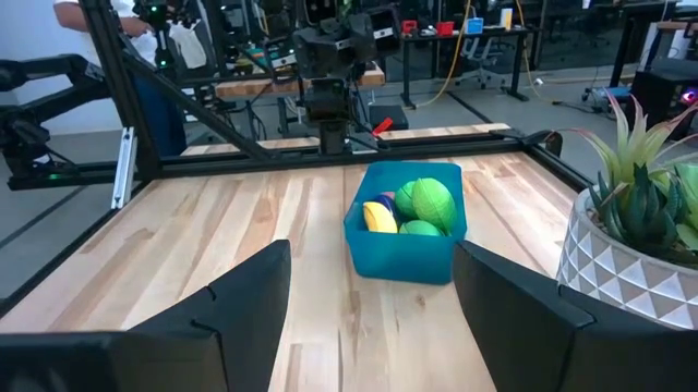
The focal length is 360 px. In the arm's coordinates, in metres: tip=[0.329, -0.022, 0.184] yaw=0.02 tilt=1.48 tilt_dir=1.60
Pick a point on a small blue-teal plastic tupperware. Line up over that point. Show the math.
Small blue-teal plastic tupperware: at (410, 257)
Spot straight below the gripper: below the picture
Error right in the picture ~ 0.041 m
Error up in the picture ~ 0.202 m
Picture right, in the arm's axes = (cos(yaw), sin(yaw)) = (cos(0.02), sin(0.02)) = (1.000, 0.020)
Picture up, in the arm's axes = (-sin(yaw), cos(yaw)) = (-0.020, 1.000)
Move = error right * picture right + error up * picture up = 0.041 * (1.000, 0.020) + 0.202 * (-0.020, 1.000) = (0.037, 0.203) m
Goal = tip + move = (0.329, -0.022) + (0.037, 0.203) = (0.366, 0.181) m
Distance to move = sqrt(0.037**2 + 0.203**2) = 0.206 m
Already lined up (within 0.02 m)? 0.206 >= 0.02, so no
